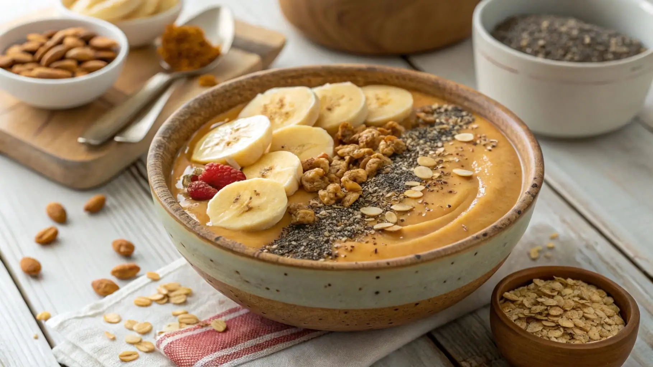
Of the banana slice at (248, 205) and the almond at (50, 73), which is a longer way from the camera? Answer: the almond
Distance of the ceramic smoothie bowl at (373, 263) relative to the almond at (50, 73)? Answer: 246mm
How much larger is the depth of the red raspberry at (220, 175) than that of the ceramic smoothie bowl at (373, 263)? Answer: 60mm
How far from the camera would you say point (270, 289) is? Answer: 412mm
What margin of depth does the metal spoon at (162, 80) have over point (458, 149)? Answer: 120mm
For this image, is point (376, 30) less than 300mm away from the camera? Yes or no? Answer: no
